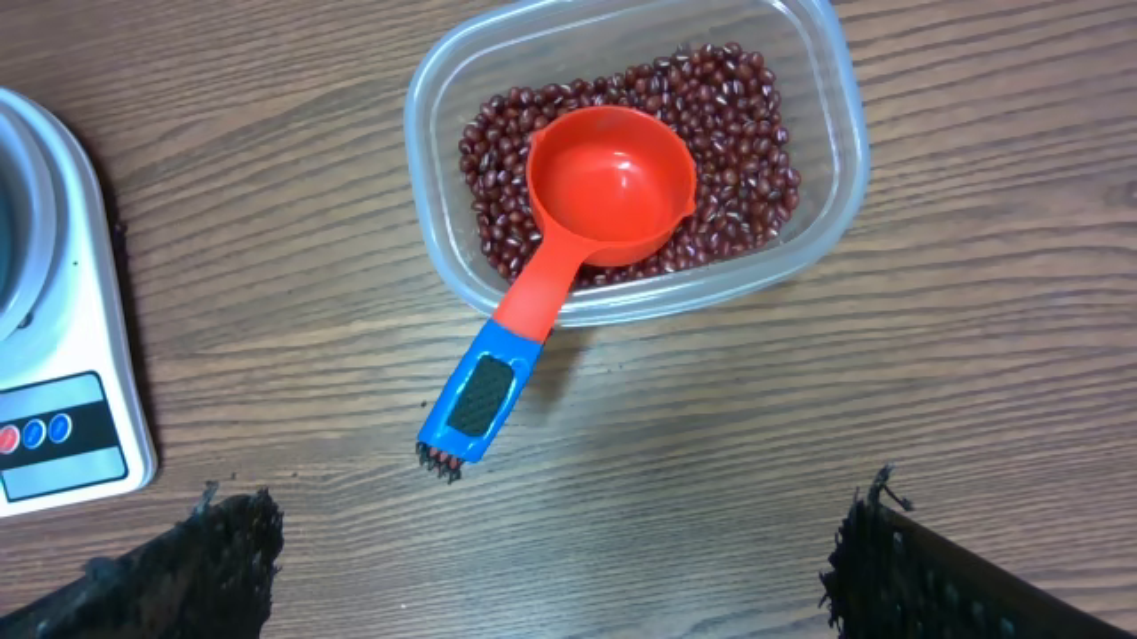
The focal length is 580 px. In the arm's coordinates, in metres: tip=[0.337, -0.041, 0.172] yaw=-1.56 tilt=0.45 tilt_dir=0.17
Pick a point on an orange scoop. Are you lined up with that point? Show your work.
Orange scoop: pixel (608, 183)
Spot straight below the gripper: (594, 397)
Error right in the picture ≈ 0.006 m
Error up in the picture ≈ 0.093 m
Picture right, in the arm's axes = (cos(yaw), sin(yaw)) = (cos(-1.56), sin(-1.56)) = (0.011, -1.000)
Picture up, in the arm's axes = (-sin(yaw), cos(yaw)) = (1.000, 0.011)
Move = error right · picture right + error up · picture up = 0.006 · (0.011, -1.000) + 0.093 · (1.000, 0.011) = (0.093, -0.005) m
Goal = tip + move = (0.337, -0.041) + (0.093, -0.005) = (0.430, -0.046) m
Length of the move = √(0.093² + (-0.005)²) = 0.093 m
Lined up (within 0.02 m)? 0.093 ≥ 0.02, so no
